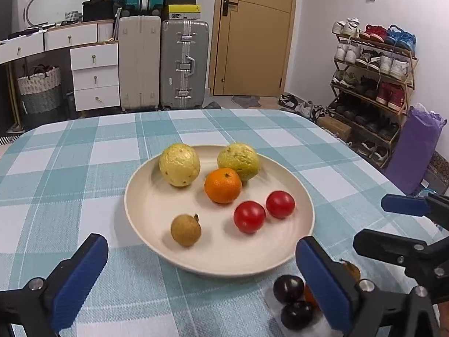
**Question:** Guess how far the red tomato at pixel x=249, y=213 is from the lens. Report lengths in inches. No need to be exact. Digits only.
**Answer:** 9

**Question:** With the gripper opened to 2.7 inches, will the red tomato at pixel x=249, y=213 fit between the fingers? (Y/N)
**Answer:** Y

**Question:** What's the depth to the cream plate? Report lengths in inches. No need to be exact. Digits only.
**Answer:** 9

